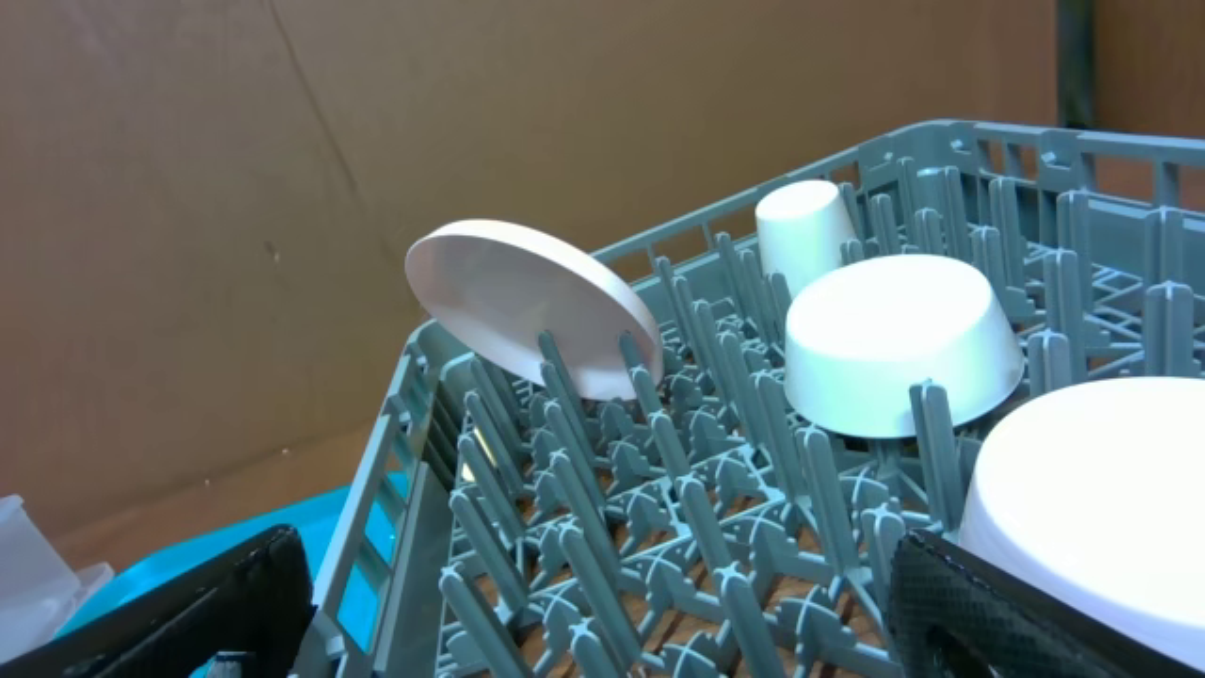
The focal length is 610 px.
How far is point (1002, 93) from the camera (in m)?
0.576
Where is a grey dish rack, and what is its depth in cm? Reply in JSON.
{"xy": [663, 505], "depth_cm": 34.6}
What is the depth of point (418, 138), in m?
0.548
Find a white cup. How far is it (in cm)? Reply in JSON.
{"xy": [804, 226], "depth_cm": 40.2}
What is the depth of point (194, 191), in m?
0.549
